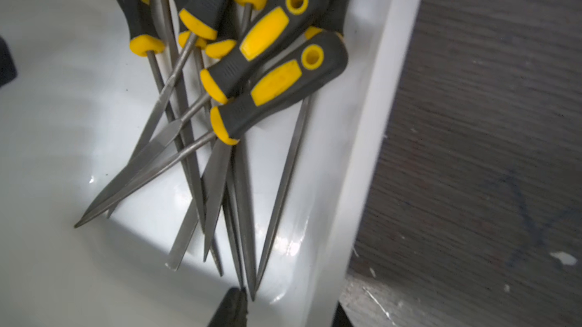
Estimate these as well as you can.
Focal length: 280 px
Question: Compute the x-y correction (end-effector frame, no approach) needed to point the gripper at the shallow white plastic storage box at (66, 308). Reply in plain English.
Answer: Needs 10.5cm to the left and 3.6cm down to point at the shallow white plastic storage box.

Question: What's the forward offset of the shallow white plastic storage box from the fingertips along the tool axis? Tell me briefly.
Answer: Estimated 2.1cm.

